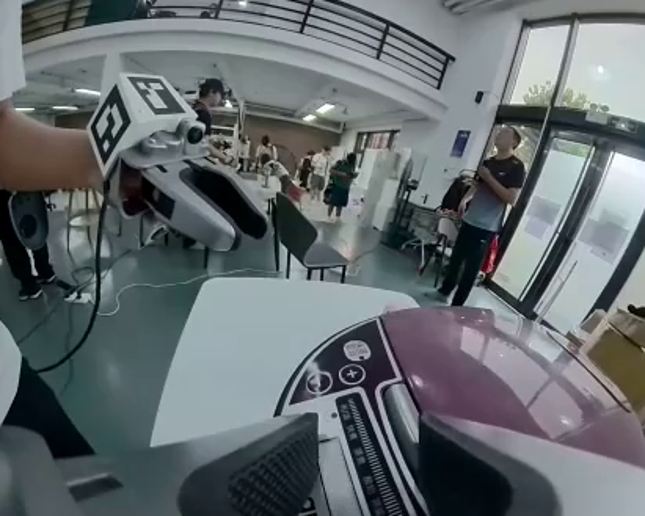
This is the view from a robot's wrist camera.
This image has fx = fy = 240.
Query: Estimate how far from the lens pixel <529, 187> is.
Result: 2.44 meters
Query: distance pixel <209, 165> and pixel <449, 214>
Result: 3.16 meters
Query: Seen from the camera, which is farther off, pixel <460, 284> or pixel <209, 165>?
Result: Pixel <460, 284>
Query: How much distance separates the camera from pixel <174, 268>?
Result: 2.15 meters
